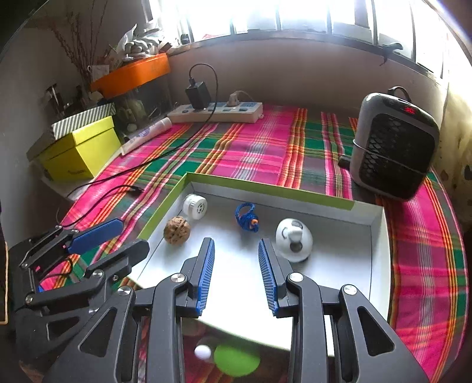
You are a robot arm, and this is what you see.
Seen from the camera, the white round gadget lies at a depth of 15.7 centimeters.
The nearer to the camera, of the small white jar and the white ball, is the white ball.
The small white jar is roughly 2.9 centimeters across.
